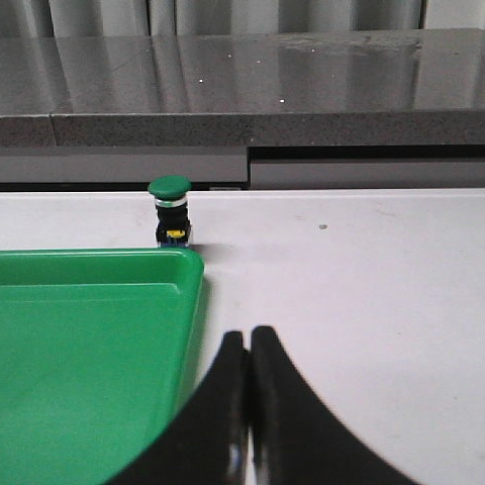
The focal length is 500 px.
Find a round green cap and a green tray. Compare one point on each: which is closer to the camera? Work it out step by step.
Round green cap: pixel (171, 187), depth ≈ 43.9 cm
Green tray: pixel (57, 349), depth ≈ 37.4 cm
Comparison: 37.4 < 43.9
Closer to the camera: green tray
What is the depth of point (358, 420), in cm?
31.1
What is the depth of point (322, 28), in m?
1.124
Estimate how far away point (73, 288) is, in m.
0.441
